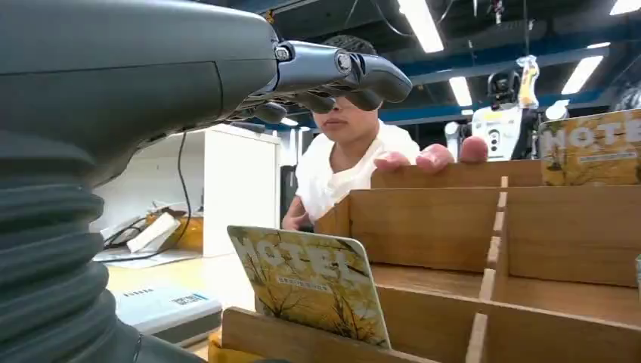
Measured in 3D, the distance from point column 477, row 125 to point column 494, row 141 is 0.12 metres.
In camera coordinates, point column 496, row 141 has a depth of 1.68 metres.
Going straight from point column 531, row 145 to point column 453, row 135 covers 0.38 metres.
